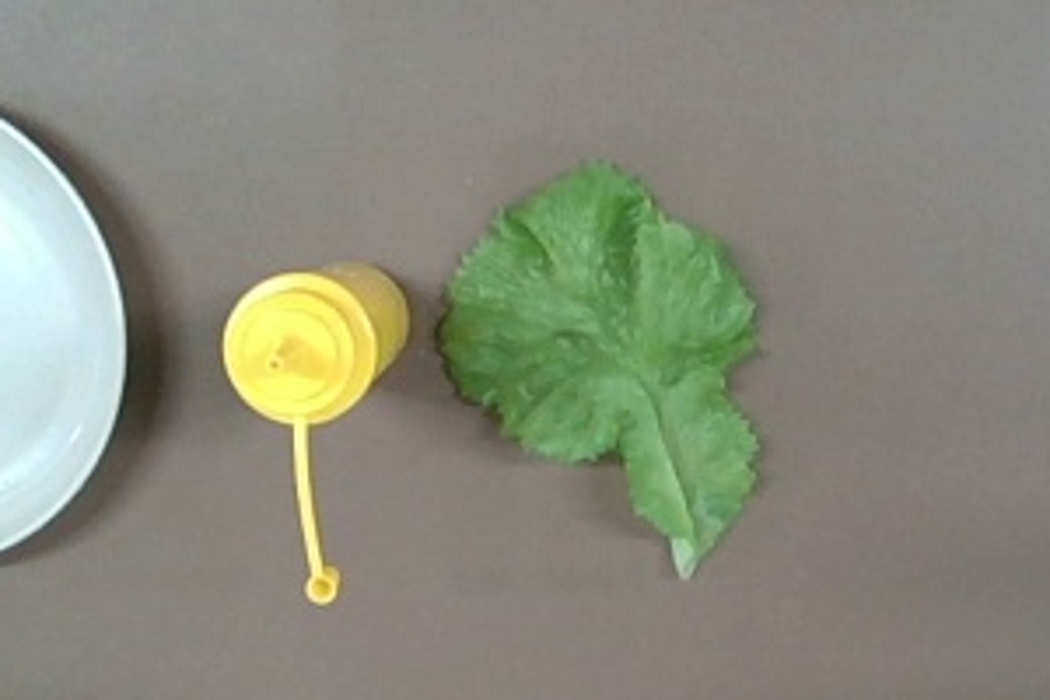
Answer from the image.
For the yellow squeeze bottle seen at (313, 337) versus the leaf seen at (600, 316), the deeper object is the leaf.
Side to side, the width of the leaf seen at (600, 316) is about 14.0 cm.
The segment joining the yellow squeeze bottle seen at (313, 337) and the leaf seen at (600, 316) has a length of 16.3 cm.
